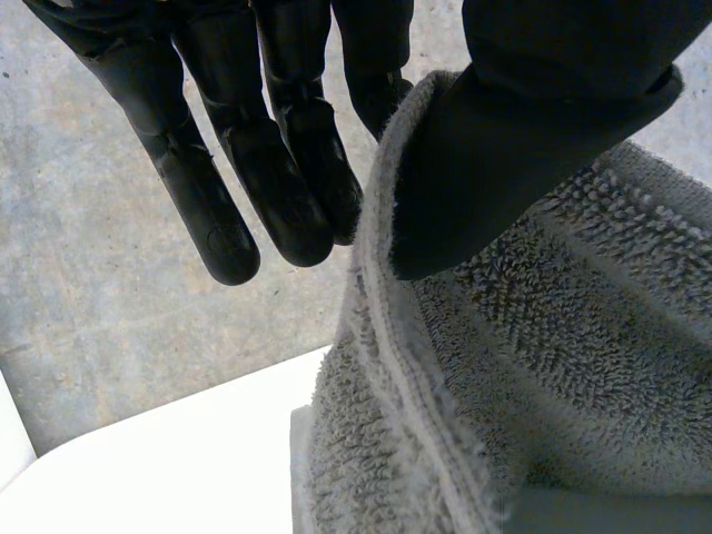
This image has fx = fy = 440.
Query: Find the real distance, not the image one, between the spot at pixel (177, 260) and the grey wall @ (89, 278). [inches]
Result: My estimate is 4.5 inches.
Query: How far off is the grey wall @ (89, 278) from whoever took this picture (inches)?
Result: 22.7 inches, roughly.
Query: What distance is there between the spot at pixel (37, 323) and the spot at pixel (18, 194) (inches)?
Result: It's about 6.6 inches.
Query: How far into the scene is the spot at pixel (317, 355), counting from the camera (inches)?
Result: Approximately 24.7 inches.
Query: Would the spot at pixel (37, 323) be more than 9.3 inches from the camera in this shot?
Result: Yes.
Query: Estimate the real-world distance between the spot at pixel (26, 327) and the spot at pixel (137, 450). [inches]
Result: Best guess: 9.1 inches.
